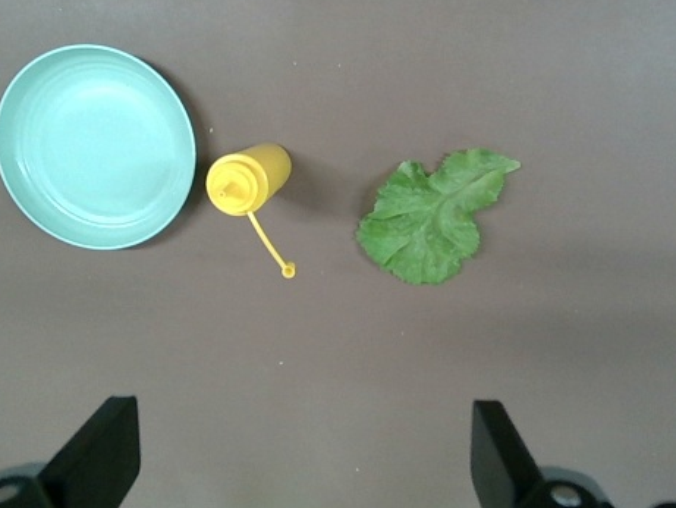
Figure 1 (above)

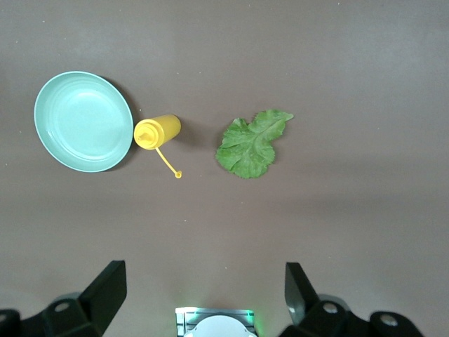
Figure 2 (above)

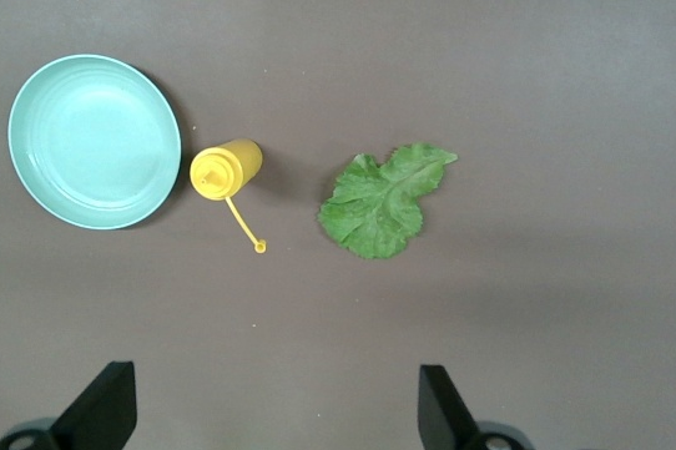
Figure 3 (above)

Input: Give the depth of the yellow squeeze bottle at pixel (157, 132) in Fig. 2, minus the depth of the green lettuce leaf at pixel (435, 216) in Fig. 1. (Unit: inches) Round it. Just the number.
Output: -6
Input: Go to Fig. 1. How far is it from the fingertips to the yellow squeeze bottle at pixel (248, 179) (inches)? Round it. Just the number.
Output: 11
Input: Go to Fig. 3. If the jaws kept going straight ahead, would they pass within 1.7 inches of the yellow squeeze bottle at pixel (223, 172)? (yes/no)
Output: no
